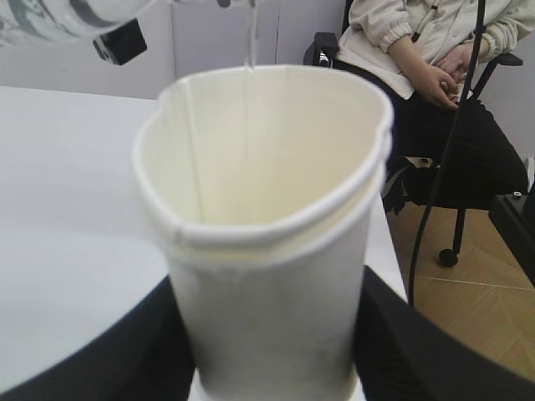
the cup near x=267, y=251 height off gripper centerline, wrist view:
0.037 m up
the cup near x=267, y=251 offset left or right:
0.002 m left
